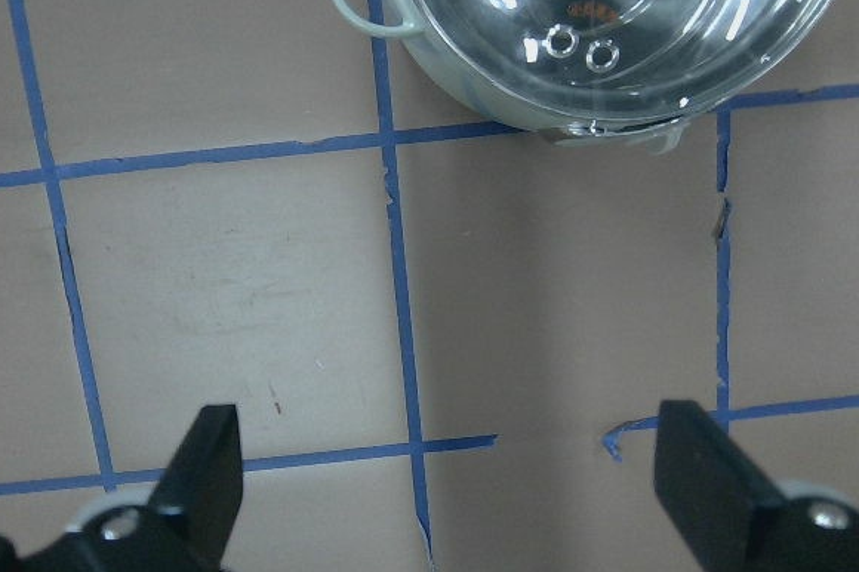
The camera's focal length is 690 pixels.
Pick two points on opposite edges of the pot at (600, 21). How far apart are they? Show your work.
True size: about 23.5 cm
Edges: (353, 23), (813, 23)
Apparent size = 813 - 353 = 460 px
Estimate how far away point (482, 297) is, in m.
0.516
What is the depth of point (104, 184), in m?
0.492
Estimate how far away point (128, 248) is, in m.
0.501
